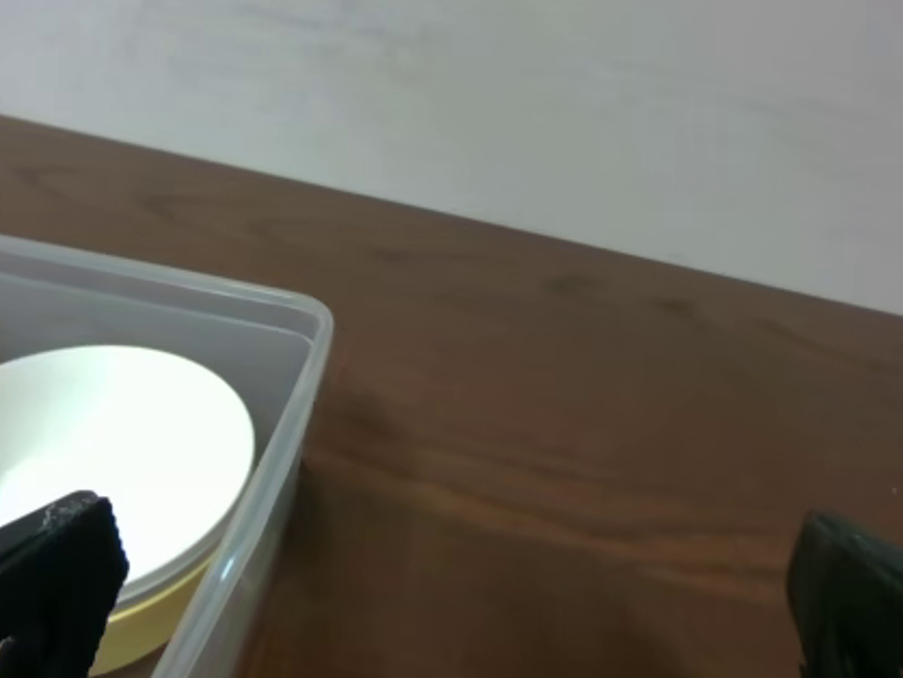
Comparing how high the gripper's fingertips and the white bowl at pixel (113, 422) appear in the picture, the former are lower.
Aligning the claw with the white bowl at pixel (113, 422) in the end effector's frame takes 13.2 cm to the left and 8.6 cm down.
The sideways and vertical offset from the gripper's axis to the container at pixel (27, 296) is 17.2 cm to the left and 4.5 cm down.
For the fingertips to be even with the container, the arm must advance 18.7 cm.
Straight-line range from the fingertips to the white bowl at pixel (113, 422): 22.4 cm.
